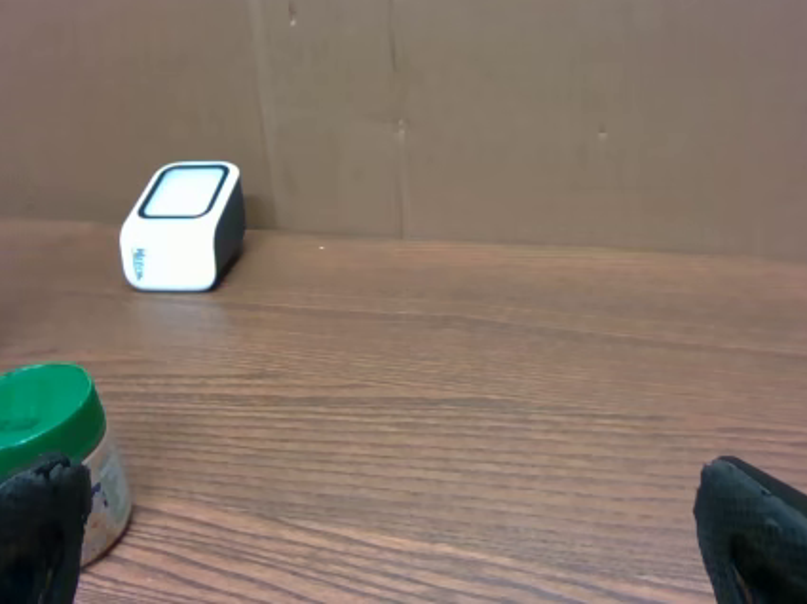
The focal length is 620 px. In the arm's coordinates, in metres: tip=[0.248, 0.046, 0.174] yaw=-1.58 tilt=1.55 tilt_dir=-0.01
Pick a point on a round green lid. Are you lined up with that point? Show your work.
Round green lid: pixel (27, 415)
Spot straight below the gripper: below the image
Gap right in the image ≈ -0.175 m
Gap up in the image ≈ 0.148 m
Image right, in the arm's axes = (cos(yaw), sin(yaw)) = (cos(-1.58), sin(-1.58)) = (-0.009, -1.000)
Image up, in the arm's axes = (-sin(yaw), cos(yaw)) = (1.000, -0.009)
Move = gap right · image right + gap up · image up = -0.175 · (-0.009, -1.000) + 0.148 · (1.000, -0.009) = (0.150, 0.174) m
Goal = tip + move = (0.248, 0.046) + (0.150, 0.174) = (0.398, 0.220) m
Length of the move = √(0.150² + 0.174²) = 0.230 m
Lined up (within 0.02 m)? 0.230 ≥ 0.02, so no
